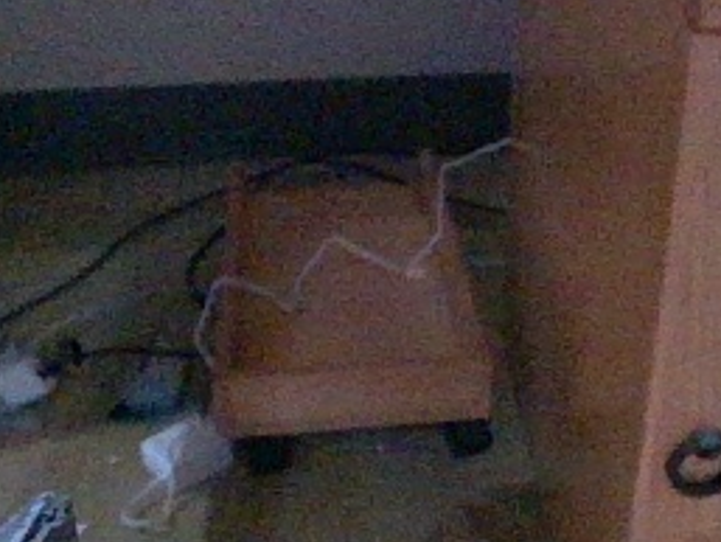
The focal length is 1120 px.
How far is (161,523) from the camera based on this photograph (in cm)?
108.5

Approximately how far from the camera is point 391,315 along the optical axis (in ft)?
4.194

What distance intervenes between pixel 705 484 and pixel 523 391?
316mm

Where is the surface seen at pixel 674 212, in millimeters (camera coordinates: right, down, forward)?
(151, -28, 529)

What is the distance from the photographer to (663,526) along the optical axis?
2.100 ft

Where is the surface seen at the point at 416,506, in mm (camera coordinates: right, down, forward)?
(55, 230, 1084)

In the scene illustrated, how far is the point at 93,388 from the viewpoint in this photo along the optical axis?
4.409 feet

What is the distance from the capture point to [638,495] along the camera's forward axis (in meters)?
0.624

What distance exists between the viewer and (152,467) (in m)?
1.174

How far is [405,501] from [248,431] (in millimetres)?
178

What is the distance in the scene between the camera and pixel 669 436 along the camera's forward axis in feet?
1.981

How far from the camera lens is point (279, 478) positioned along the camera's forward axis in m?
1.141

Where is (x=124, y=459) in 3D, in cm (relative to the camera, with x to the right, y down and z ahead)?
(-25.6, 20.6, 123.4)

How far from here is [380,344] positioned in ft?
4.033
